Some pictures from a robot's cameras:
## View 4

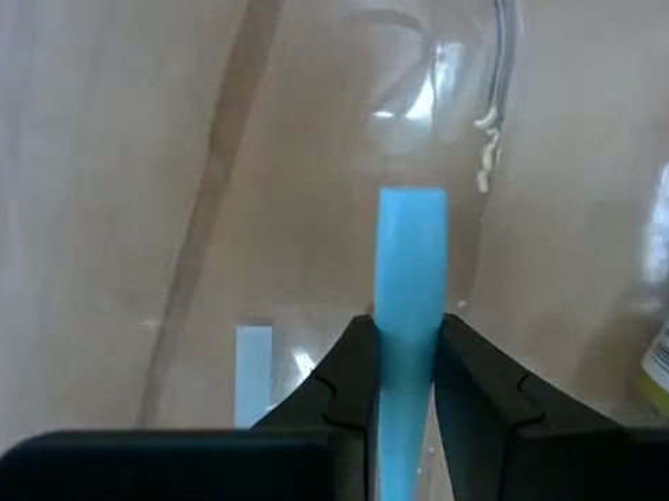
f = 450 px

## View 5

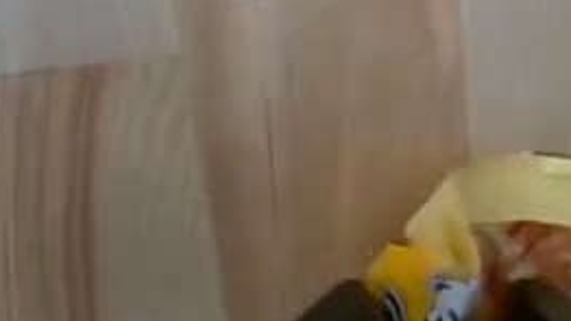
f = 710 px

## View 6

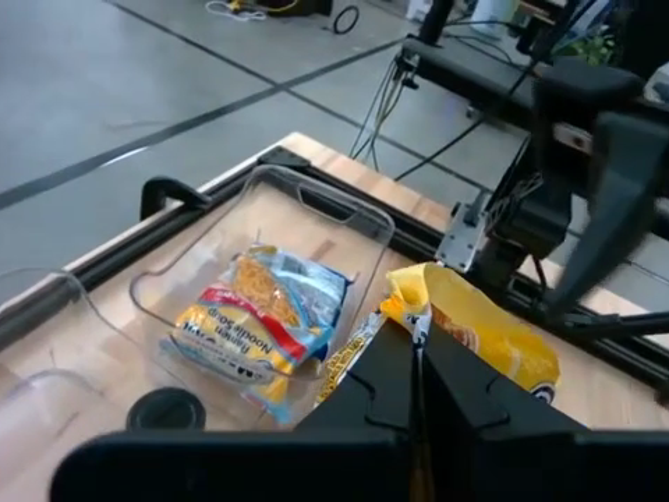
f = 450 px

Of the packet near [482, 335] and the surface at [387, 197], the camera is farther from the surface at [387, 197].
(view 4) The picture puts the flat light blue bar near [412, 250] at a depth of 9.1 cm.
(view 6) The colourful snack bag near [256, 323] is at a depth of 40.0 cm.
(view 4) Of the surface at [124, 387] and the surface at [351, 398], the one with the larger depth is the surface at [124, 387].
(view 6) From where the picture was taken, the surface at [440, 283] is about 11.6 cm away.
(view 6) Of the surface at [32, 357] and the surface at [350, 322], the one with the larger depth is the surface at [350, 322].
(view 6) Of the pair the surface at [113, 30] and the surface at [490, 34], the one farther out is the surface at [113, 30].
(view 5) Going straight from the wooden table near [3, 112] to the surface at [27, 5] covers 1.4 cm.
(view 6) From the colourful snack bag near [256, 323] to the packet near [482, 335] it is 30.1 cm.
